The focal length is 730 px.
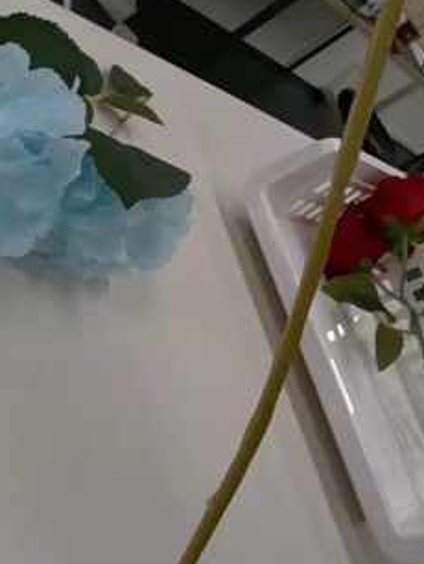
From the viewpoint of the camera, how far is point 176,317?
562mm

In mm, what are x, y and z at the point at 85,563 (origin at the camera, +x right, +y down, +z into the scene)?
(-67, 147, 395)

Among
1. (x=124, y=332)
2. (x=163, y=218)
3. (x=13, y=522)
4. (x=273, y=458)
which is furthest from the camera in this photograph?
(x=273, y=458)

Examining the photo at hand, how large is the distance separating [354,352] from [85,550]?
450 millimetres

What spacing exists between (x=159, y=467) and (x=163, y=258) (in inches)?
5.27

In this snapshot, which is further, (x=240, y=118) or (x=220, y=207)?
(x=240, y=118)

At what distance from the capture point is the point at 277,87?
3.54 m

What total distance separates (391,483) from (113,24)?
2.06 meters

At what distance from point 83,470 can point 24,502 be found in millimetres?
48

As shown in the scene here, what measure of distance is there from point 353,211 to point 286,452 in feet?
1.00

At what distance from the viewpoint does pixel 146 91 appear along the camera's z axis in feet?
2.19

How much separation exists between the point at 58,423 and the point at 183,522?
0.365 ft

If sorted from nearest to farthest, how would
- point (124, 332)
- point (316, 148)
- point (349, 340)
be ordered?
point (124, 332) < point (316, 148) < point (349, 340)

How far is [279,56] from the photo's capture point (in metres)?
3.62

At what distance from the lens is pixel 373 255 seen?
2.597 ft

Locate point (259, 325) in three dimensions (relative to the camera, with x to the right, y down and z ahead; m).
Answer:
(0.042, 0.037, 0.668)

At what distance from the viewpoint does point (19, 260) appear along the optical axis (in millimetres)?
447

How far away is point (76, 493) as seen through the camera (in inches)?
16.12

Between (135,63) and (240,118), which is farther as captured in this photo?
(240,118)

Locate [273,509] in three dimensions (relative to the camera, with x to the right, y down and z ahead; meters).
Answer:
(0.045, 0.166, 0.559)

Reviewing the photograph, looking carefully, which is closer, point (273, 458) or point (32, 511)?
point (32, 511)

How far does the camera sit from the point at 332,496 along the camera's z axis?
2.097ft

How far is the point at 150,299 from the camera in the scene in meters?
0.55
